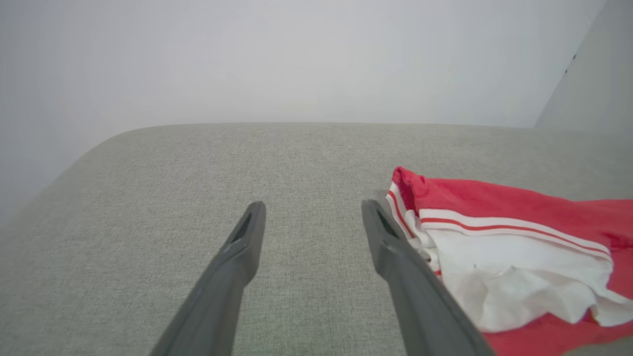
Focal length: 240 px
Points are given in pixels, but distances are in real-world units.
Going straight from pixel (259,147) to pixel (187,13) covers 34 centimeters.
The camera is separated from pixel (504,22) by 53 centimeters.
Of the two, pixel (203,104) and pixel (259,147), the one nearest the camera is pixel (259,147).
